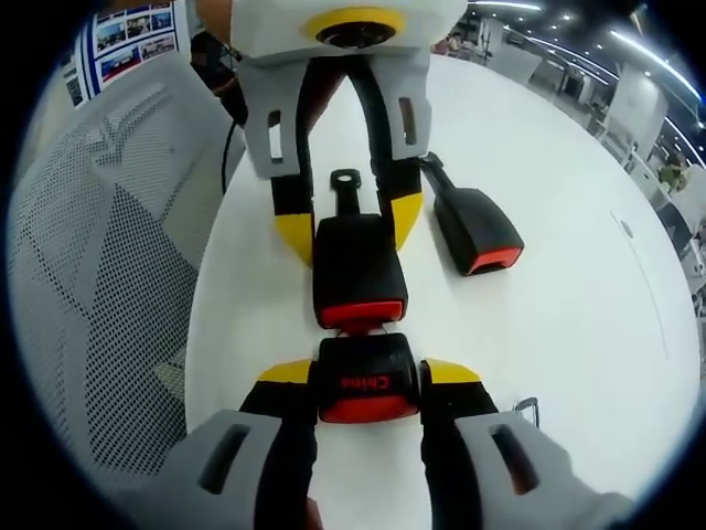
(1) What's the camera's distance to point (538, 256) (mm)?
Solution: 182 mm
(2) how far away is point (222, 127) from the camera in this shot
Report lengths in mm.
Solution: 227 mm
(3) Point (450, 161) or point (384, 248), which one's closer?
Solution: point (384, 248)
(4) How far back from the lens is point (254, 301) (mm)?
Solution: 151 mm
